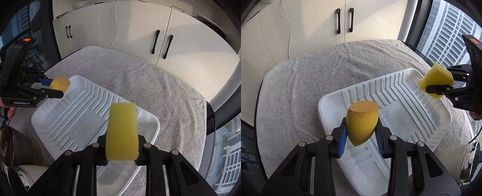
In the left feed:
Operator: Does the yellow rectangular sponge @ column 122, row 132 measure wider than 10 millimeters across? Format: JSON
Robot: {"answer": true}
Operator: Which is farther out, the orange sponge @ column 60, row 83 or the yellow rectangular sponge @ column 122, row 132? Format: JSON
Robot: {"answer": "orange sponge"}
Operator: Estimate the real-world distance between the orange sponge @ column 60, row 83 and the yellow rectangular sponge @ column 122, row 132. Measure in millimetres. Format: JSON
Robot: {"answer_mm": 165}
